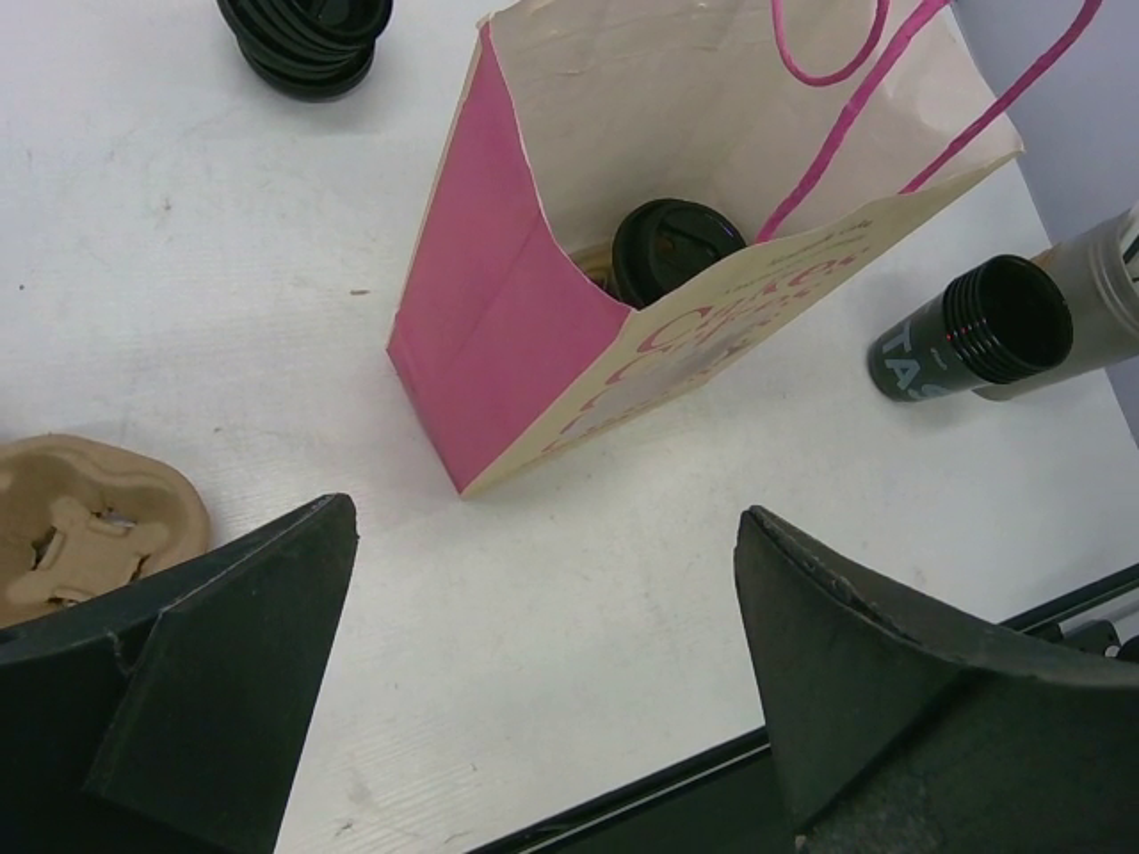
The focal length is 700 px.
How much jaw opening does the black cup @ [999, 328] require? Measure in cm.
7.6 centimeters, roughly.

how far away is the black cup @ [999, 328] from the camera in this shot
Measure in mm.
528 millimeters from the camera.

